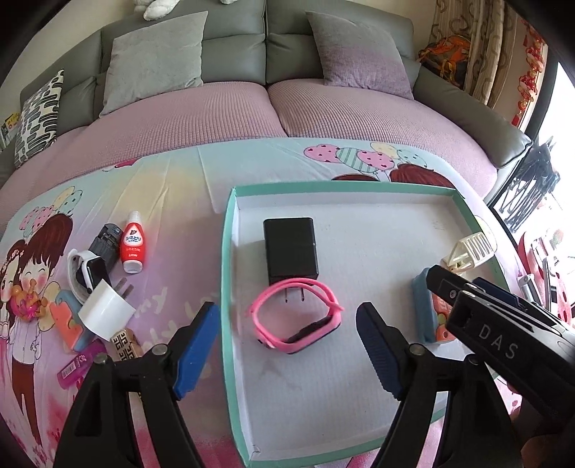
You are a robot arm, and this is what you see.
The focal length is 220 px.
[request] Of the surface at x=403, y=279 and the surface at x=320, y=224, which is a longer way from the camera?
[reply] surface at x=320, y=224
[request] What is the Euclidean distance between the surface at x=100, y=192 and the surface at x=240, y=393? (Unit: centimetres)
[reply] 33.1
[request] I want to know how far the surface at x=240, y=393 is from the camera. (Unit: centimetres)
[reply] 13.0
[request] What's the camera's distance to the surface at x=330, y=168? (Unit: centimetres)
[reply] 27.7
[request] Camera-to-surface at x=100, y=192 range? (Unit: centimetres)
[reply] 23.9
